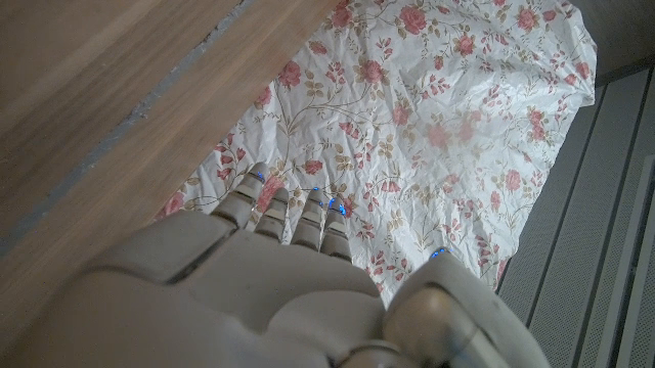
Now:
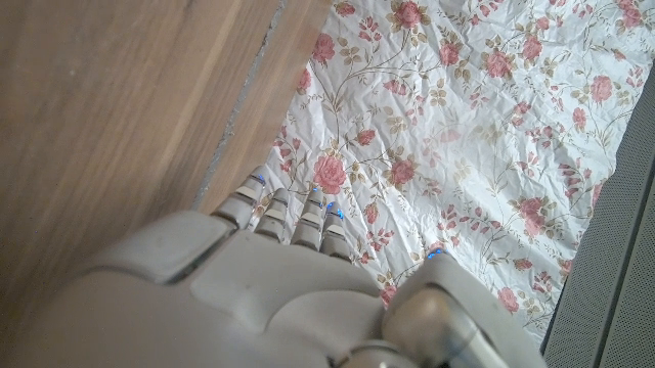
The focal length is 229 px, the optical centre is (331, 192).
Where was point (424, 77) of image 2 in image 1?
[376, 128]
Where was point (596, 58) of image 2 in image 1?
[511, 155]
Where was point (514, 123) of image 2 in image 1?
[445, 189]
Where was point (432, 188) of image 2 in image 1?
[366, 231]
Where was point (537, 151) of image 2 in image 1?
[460, 219]
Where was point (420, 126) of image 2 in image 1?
[365, 170]
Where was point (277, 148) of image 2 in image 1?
[219, 153]
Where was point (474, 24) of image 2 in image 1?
[424, 97]
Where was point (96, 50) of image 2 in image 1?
out of view
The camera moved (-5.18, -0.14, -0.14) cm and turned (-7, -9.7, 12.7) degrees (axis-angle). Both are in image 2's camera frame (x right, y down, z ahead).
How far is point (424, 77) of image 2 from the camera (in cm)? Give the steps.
Match in image 1: (376, 128)
Lens distortion: small, but non-square pixels can throw off triangulation
Depth by eye ≈ 53.7 cm
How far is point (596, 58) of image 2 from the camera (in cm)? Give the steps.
Match in image 1: (511, 155)
Lens distortion: small, but non-square pixels can throw off triangulation
Depth by eye ≈ 57.8 cm
